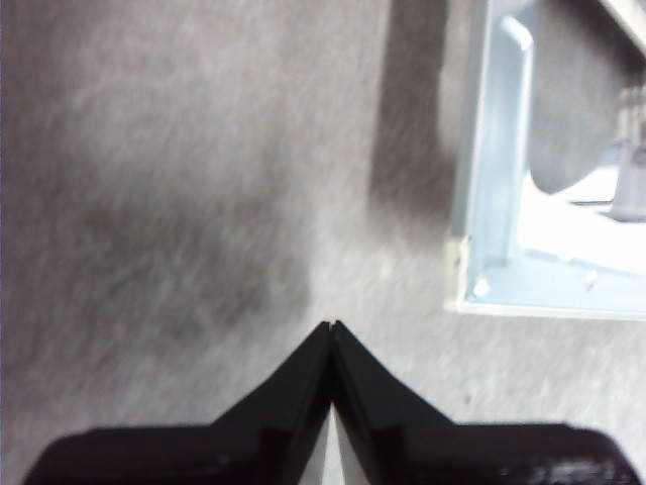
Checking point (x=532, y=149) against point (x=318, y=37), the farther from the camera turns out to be point (x=532, y=149).
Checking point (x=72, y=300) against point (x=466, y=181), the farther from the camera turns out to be point (x=466, y=181).
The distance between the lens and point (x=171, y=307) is 0.12 m.
